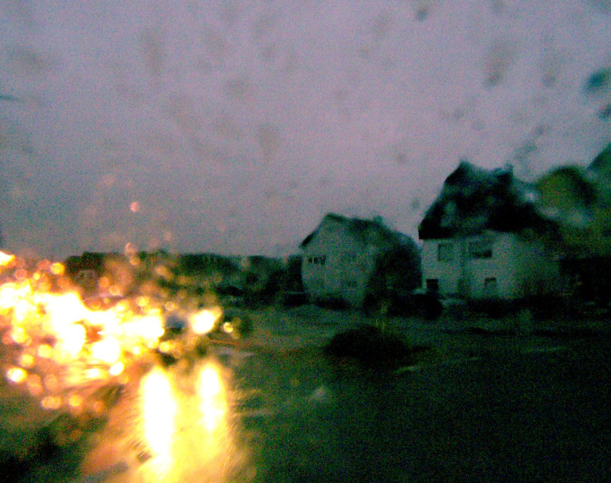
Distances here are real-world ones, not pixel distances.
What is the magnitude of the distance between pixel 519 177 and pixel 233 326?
38.4 meters

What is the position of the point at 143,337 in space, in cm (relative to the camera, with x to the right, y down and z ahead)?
(-397, 238, 1047)

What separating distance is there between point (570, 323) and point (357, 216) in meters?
28.9

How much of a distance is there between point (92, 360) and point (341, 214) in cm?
3910

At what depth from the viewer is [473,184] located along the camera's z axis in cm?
3640

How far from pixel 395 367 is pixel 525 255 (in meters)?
31.0

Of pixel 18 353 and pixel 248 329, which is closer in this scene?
pixel 18 353

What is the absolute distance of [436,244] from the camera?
128ft

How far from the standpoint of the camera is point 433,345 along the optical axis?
11.4 m

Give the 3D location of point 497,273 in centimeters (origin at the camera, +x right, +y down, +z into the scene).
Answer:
(1551, 264, 3437)

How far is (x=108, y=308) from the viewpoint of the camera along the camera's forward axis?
1722 centimetres

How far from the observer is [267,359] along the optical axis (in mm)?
10416

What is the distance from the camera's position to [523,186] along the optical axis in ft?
136

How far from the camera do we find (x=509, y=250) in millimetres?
33788

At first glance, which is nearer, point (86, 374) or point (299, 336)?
point (86, 374)

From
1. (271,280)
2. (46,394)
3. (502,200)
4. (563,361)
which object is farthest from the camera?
(271,280)

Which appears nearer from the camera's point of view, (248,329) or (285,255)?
(248,329)

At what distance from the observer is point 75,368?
10018 mm

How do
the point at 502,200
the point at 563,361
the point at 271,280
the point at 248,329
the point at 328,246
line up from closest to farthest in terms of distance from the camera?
the point at 563,361 < the point at 248,329 < the point at 502,200 < the point at 328,246 < the point at 271,280

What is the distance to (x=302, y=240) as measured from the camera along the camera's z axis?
165 ft

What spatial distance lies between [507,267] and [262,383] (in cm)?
3097

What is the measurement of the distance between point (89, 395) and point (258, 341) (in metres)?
7.08

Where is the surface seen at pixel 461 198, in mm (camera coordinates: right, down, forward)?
(13371, -3513, 37249)
